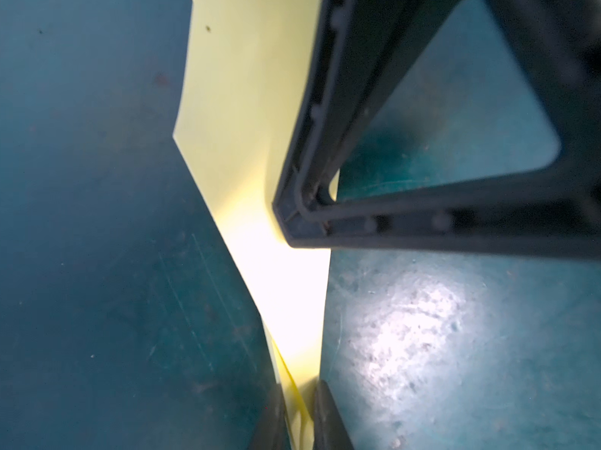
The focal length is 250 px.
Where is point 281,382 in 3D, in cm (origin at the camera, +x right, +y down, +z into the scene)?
(-0.7, 5.5, 9.3)

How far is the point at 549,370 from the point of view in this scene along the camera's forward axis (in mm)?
96

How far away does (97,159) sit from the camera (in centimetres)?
10.2

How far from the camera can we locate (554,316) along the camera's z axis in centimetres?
9.6

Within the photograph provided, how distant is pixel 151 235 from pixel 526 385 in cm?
15.5

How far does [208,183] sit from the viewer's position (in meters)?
0.100

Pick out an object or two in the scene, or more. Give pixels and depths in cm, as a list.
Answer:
- yellow paper (254, 155): 9.9 cm

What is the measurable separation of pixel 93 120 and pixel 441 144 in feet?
0.454

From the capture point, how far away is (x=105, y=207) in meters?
0.101

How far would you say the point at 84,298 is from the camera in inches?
3.92

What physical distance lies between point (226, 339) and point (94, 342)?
53 mm

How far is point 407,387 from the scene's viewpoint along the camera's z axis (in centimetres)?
9.6

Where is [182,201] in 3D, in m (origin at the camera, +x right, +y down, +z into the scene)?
(-0.047, -0.008, 0.100)

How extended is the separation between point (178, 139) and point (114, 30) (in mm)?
49

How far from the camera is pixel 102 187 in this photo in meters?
0.101
